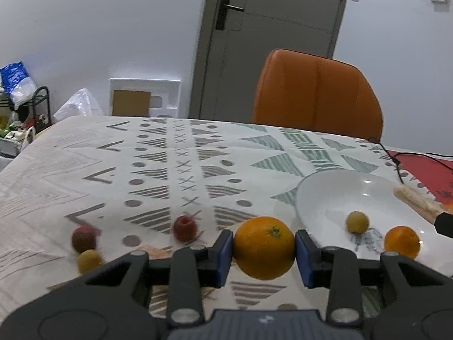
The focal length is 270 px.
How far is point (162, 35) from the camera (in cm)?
142.9
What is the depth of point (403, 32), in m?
1.115
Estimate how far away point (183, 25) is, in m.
1.437
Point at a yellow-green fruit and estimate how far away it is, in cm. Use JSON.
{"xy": [356, 221], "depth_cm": 30.1}
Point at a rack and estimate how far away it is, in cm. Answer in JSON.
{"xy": [41, 95], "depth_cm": 128.5}
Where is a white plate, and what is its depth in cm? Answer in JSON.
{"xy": [328, 195], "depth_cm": 34.1}
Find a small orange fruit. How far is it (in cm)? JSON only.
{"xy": [263, 241], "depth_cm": 12.8}
